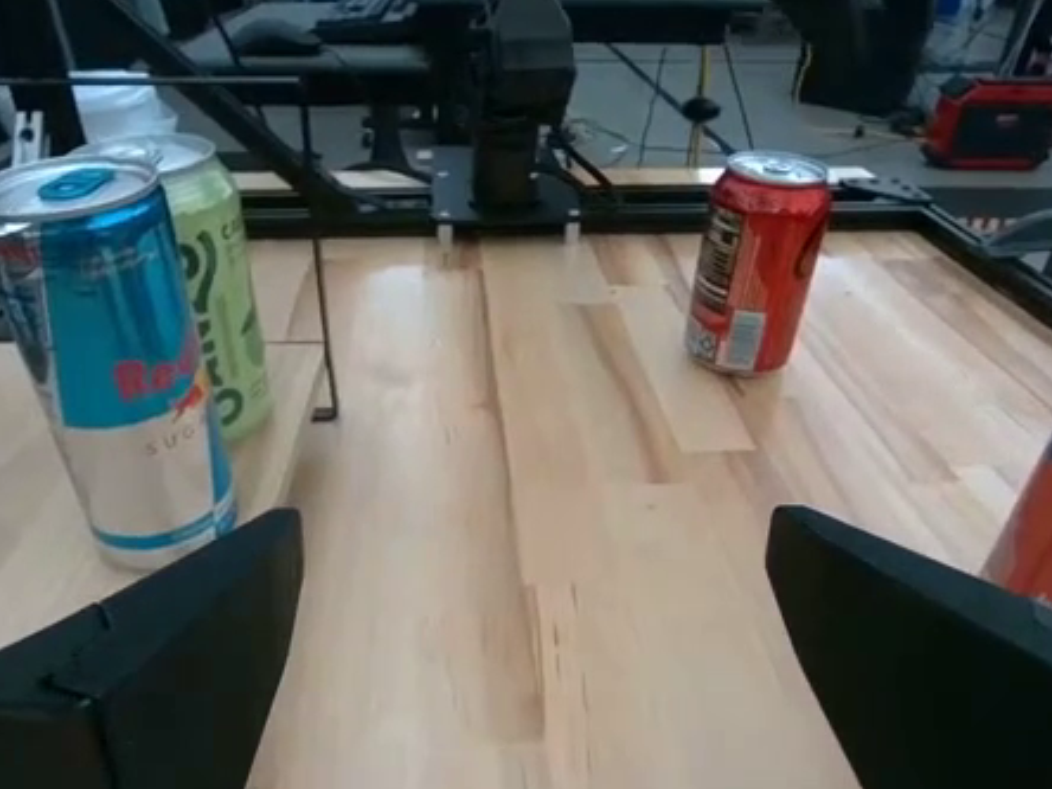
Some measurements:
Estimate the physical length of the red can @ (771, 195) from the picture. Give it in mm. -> 127
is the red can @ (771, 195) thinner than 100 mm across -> Yes
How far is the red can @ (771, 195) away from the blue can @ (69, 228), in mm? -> 343
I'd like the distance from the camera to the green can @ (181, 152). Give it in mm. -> 285
